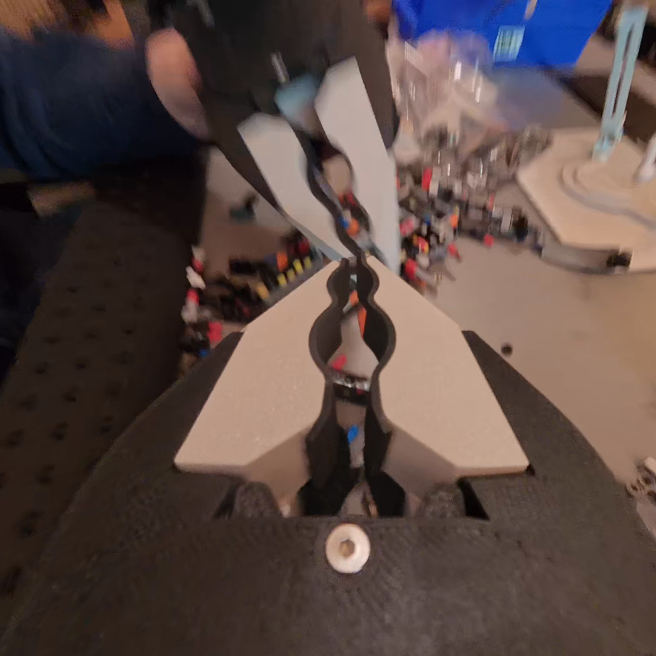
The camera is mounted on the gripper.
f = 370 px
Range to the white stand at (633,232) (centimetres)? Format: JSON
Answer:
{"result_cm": 31.6}
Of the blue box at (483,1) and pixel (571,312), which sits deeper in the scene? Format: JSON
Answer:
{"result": "blue box at (483,1)"}
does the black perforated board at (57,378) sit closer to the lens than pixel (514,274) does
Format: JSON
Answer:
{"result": true}
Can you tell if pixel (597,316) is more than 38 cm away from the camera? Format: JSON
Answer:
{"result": false}
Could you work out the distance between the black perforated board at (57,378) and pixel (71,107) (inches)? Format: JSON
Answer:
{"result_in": 9.2}
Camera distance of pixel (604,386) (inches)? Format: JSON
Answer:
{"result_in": 9.4}
